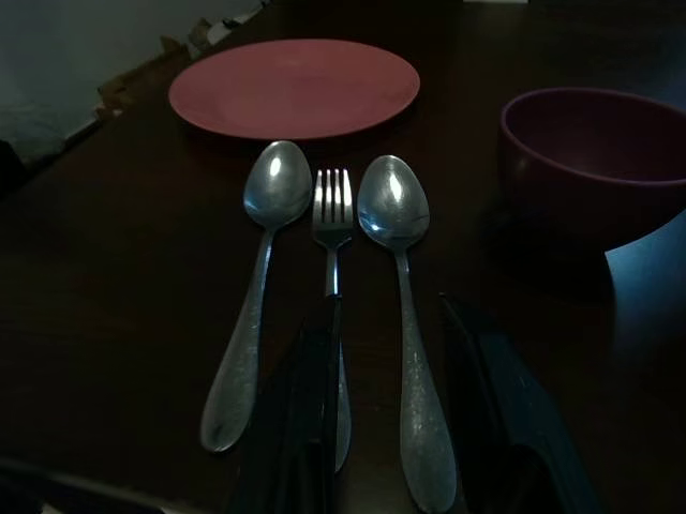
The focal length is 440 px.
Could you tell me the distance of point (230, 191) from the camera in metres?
0.284

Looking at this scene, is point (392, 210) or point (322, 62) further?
point (322, 62)

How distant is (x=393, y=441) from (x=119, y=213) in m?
0.213

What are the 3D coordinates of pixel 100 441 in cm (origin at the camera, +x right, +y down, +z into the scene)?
(-9.1, 7.0, 16.0)

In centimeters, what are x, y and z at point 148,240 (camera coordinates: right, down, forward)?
(-11.3, -0.7, 24.8)

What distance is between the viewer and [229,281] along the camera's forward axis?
8.75 inches

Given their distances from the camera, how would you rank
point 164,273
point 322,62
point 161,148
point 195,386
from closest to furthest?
point 195,386 < point 164,273 < point 161,148 < point 322,62

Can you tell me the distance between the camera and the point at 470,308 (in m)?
0.091

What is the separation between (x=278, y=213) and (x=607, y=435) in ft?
0.610

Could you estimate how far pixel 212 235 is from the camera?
250 millimetres

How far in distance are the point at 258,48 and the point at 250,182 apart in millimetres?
244

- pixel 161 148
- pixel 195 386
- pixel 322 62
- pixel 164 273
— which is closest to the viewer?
pixel 195 386

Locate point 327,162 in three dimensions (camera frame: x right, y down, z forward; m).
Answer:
(-0.013, -0.063, 0.305)

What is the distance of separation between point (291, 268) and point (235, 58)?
297mm

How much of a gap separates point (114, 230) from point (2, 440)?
0.411 ft

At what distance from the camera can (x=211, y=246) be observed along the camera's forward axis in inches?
9.57

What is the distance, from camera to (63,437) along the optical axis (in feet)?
0.529

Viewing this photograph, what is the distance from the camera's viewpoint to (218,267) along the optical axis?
0.230 metres

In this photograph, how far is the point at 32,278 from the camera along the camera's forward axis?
225 mm

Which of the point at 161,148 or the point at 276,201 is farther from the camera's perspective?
the point at 161,148

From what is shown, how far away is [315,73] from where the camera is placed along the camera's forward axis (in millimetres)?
427
